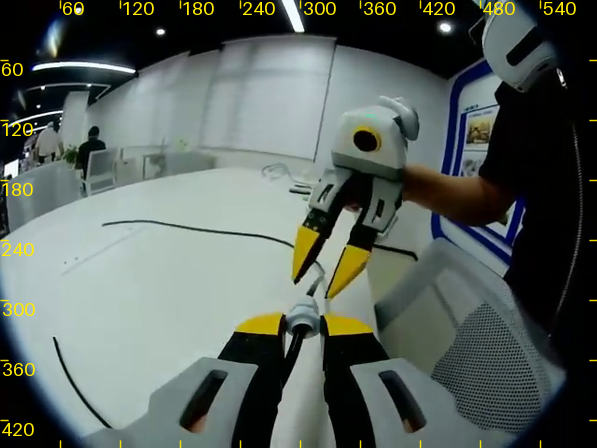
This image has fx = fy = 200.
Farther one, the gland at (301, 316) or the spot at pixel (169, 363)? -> spot at pixel (169, 363)
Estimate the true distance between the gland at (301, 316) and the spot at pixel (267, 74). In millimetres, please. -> 2868
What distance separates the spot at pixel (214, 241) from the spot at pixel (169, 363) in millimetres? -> 324
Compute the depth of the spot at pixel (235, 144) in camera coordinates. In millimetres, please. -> 2470
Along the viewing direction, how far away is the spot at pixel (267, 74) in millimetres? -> 2028
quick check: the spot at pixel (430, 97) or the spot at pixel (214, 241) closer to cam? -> spot at pixel (214, 241)
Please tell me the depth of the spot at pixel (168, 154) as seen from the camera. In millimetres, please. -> 1167
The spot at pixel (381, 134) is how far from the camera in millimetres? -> 149
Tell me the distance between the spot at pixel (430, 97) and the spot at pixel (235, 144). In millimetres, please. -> 2681
